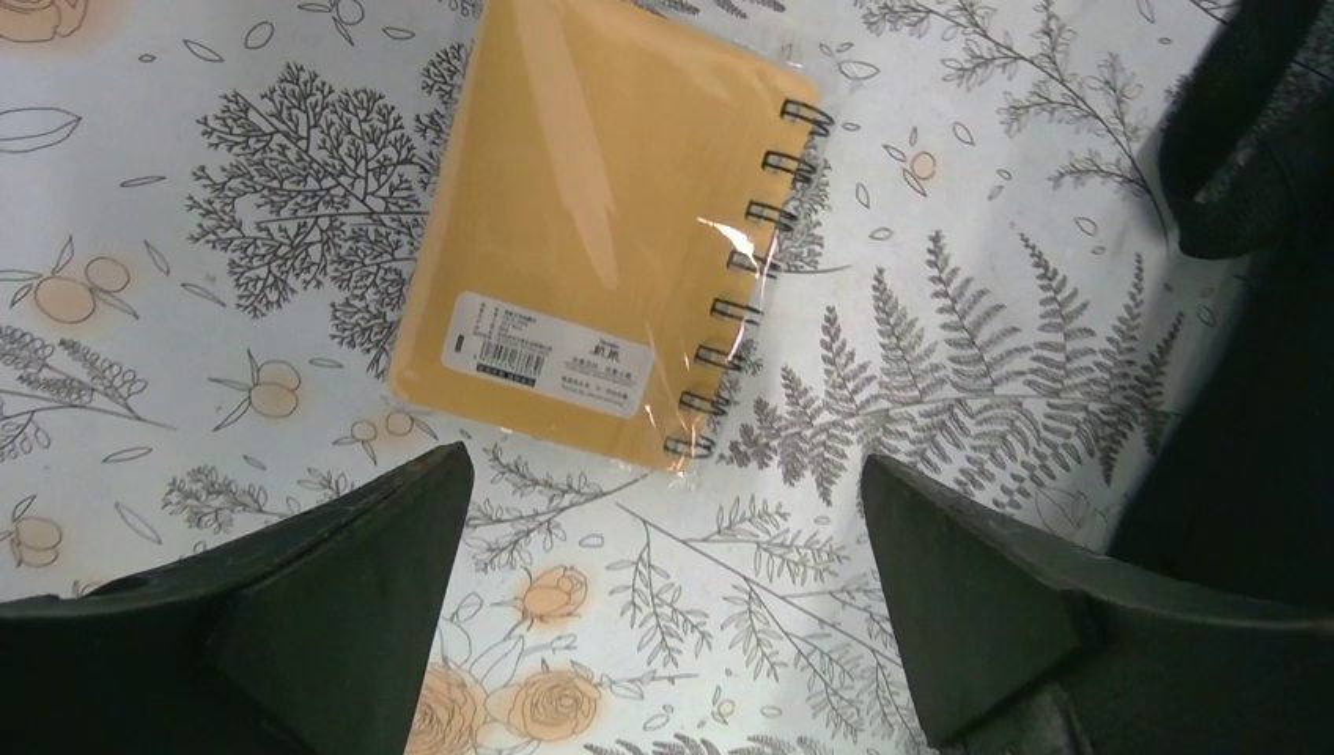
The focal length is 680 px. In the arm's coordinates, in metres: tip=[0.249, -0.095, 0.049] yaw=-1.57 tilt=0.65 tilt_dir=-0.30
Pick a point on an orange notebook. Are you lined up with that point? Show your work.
Orange notebook: pixel (623, 165)
Where the gripper would land, going straight down: (637, 429)
Offset right in the image ≈ -0.003 m
Offset up in the image ≈ 0.066 m
Image right, in the arm's axes = (cos(yaw), sin(yaw)) = (cos(-1.57), sin(-1.57)) = (0.001, -1.000)
Image up, in the arm's axes = (-sin(yaw), cos(yaw)) = (1.000, 0.001)
Move = offset right × image right + offset up × image up = -0.003 × (0.001, -1.000) + 0.066 × (1.000, 0.001) = (0.066, 0.003) m
Target = tip + move = (0.249, -0.095) + (0.066, 0.003) = (0.315, -0.092) m
Distance to move = √(0.066² + 0.003²) = 0.066 m
Lined up (within 0.02 m)? 0.066 ≥ 0.02, so no
